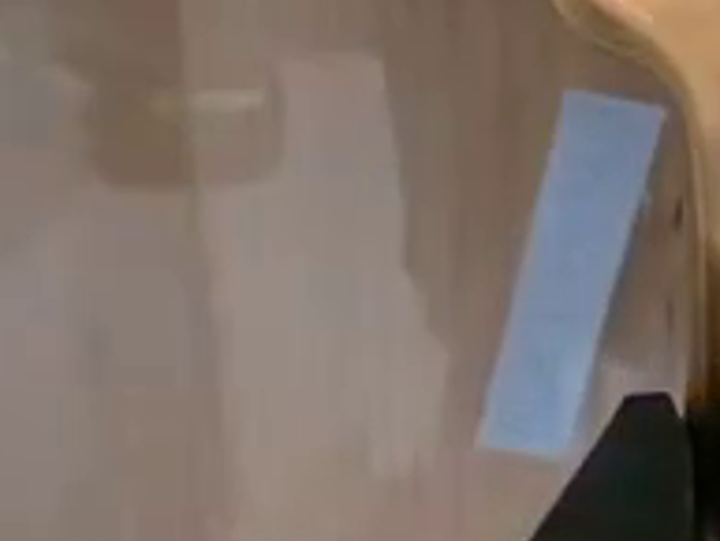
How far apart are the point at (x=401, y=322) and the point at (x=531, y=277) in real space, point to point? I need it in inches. 0.5
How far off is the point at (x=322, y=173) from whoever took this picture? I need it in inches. 4.5
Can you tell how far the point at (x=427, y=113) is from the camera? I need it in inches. 4.3
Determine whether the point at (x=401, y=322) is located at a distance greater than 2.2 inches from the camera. yep
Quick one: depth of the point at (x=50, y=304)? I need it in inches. 4.8
